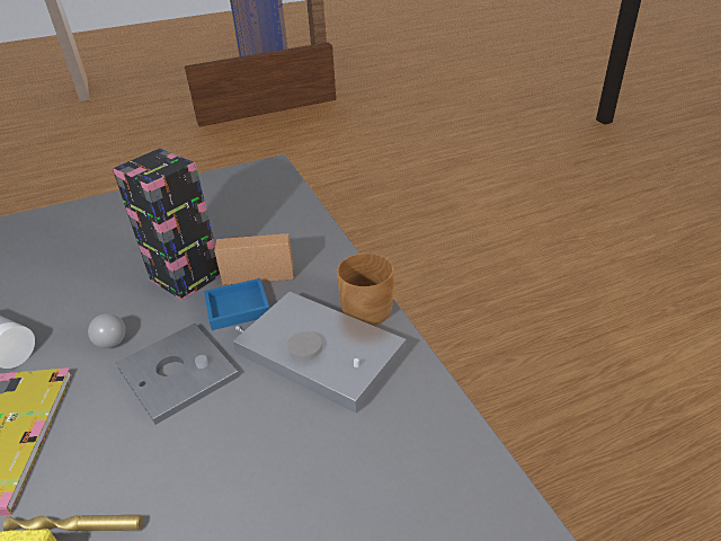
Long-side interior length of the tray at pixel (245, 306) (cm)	6.3
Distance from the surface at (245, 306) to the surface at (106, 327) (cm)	15.9
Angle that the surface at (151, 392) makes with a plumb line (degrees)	90
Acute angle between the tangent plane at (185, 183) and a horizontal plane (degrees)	90
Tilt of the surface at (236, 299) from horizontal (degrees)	0
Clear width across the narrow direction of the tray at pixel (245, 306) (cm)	5.3
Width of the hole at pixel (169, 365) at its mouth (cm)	3.0
